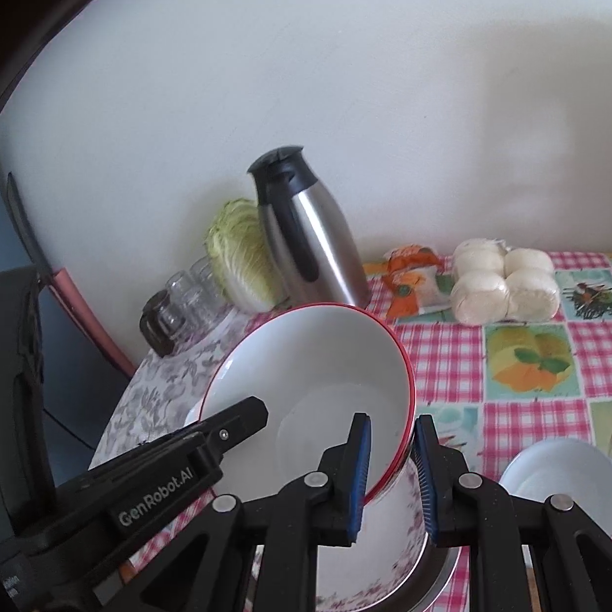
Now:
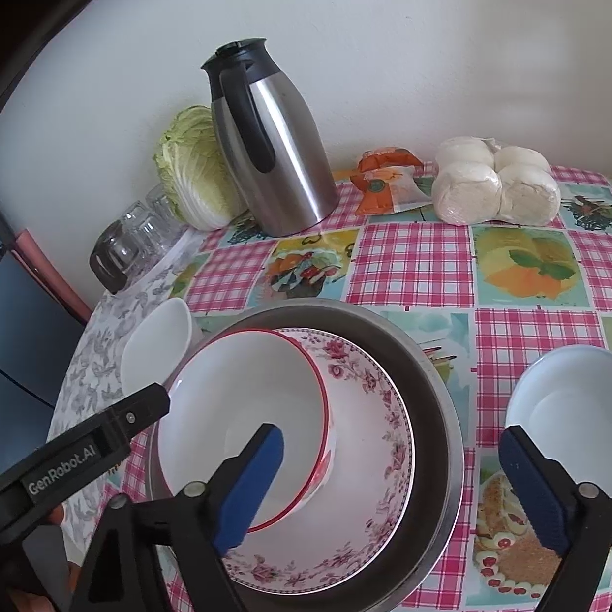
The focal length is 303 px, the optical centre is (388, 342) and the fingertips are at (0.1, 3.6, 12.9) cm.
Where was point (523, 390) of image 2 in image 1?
[512, 471]
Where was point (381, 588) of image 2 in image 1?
[401, 609]
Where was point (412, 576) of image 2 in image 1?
[423, 601]
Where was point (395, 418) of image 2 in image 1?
[416, 493]
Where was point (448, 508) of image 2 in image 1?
[451, 555]
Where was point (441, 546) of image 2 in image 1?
[443, 581]
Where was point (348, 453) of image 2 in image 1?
[378, 519]
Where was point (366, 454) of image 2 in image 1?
[393, 518]
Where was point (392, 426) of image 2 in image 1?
[414, 498]
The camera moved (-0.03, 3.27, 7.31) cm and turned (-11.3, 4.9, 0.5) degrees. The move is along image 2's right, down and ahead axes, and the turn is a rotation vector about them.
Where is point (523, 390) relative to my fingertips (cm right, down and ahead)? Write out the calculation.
In image 1: (512, 471)
Lens distortion: too large to triangulate
Depth by eye ≈ 16.9 cm
Right of the camera ≈ 8.2 cm
Down from the camera ≈ 2.9 cm
Offset = (right, down, depth) - fingertips = (8.2, 2.9, 16.9) - (0.1, 3.6, 12.9) = (8.1, -0.7, 4.0) cm
If I closed now, would that point be between the fingertips? no
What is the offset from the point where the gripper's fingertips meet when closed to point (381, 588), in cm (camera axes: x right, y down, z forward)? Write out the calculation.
In image 1: (401, 609)
Lens distortion: too large to triangulate
Depth by eye ≈ 12.0 cm
Right of the camera ≈ -0.4 cm
Down from the camera ≈ 12.9 cm
Offset = (right, down, depth) - fingertips = (-0.4, 12.9, 12.0) - (0.1, 3.6, 12.9) = (-0.5, 9.3, -0.9) cm
If I closed now, would that point be between the fingertips? no
